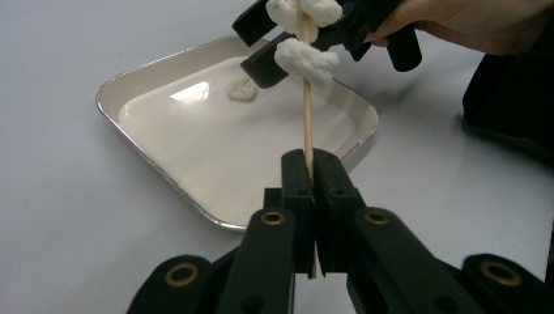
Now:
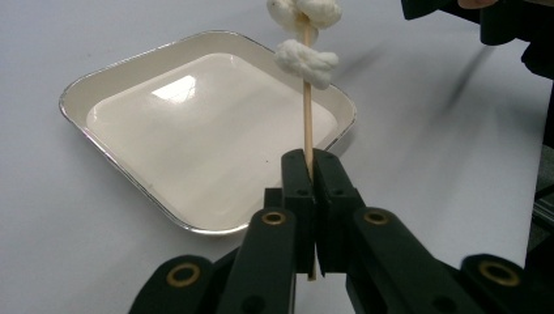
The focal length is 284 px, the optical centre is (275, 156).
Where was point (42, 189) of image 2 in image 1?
[79, 179]
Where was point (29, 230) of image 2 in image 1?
[69, 217]
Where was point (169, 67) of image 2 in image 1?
[195, 69]
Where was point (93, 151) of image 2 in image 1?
[125, 146]
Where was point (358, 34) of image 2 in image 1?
hidden
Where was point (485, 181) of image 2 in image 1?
[503, 190]
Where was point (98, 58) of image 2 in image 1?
[129, 58]
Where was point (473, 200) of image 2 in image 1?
[491, 208]
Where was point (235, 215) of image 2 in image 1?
hidden
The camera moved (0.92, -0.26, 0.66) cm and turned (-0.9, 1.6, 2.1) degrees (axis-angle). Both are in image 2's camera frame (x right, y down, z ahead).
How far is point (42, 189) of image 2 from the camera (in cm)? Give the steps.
In image 1: (79, 179)
Lens distortion: small
With the camera's turn undone = (79, 179) rotated by (0.9, -1.6, -2.1) degrees = (68, 182)
Parallax in x = 68 − 42 = 26 px
Pixels from centre = 68 − 275 = -207 px
Depth = (focal length × move right − pixels from centre × move ahead) / parallax = (284 × 0.92 − (-207) × 0.66) / 26 = (261.28 − (-136.62)) / 26 = 397.9 / 26 = 15.3 cm
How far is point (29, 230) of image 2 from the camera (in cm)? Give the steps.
In image 1: (69, 217)
Lens distortion: small
With the camera's turn undone = (69, 217) rotated by (0.9, -1.6, -2.1) degrees = (60, 221)
Parallax in x = 60 − 29 = 31 px
Pixels from centre = 60 − 275 = -215 px
Depth = (focal length × move right − pixels from centre × move ahead) / parallax = (284 × 0.92 − (-215) × 0.66) / 31 = (261.28 − (-141.9)) / 31 = 403.18 / 31 = 13.0 cm
